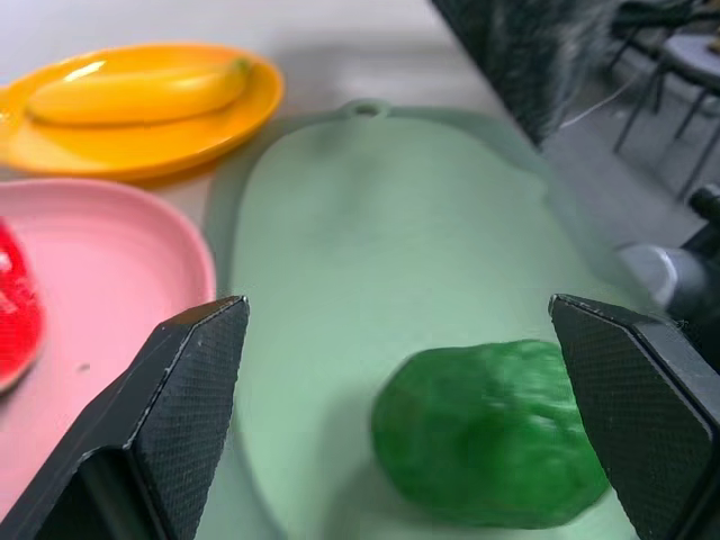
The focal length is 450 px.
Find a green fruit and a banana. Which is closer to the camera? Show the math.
Green fruit: pixel (480, 441), depth: about 11.0 cm
Banana: pixel (163, 95), depth: about 30.7 cm
Depths: 11.0 < 30.7
Closer to the camera: green fruit
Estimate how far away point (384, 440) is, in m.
0.125
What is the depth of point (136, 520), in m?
0.061
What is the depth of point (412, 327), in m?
0.193
